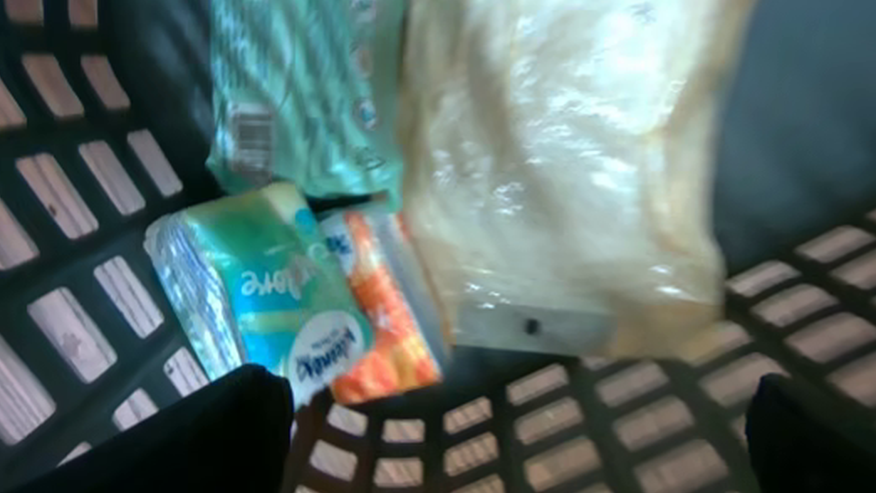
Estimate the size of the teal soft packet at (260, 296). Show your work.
Actual size: about 7.4 cm
Opposite edges: (212, 202), (311, 394)
Size in the image = sqrt((311 - 212)^2 + (394 - 202)^2) = 216 px
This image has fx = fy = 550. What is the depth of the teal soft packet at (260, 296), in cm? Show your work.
Depth = focal length * actual size / size in the image = 550 * 7.4 / 216 = 18.8 cm
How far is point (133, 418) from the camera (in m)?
0.154
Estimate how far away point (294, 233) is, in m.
0.199
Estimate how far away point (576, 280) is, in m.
0.236
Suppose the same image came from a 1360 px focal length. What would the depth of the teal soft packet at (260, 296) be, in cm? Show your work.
Depth = focal length * actual size / size in the image = 1360 * 7.4 / 216 = 46.6 cm
